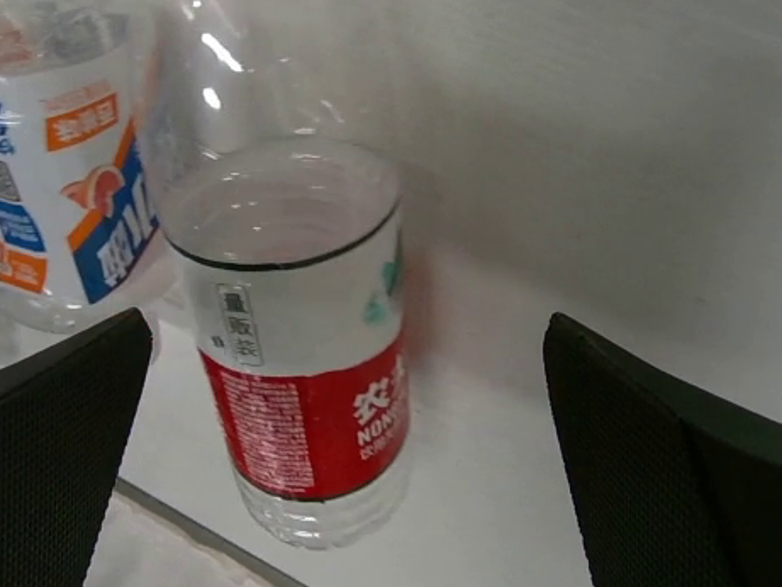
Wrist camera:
Operator: Side of the bottle at pixel <2, 65> with respect to the end effector: left or right?
Robot: Left
Operator: Given the gripper's current pointing direction, how far ahead of the fingertips is the bottle at pixel <2, 65>?
Robot: 53 millimeters
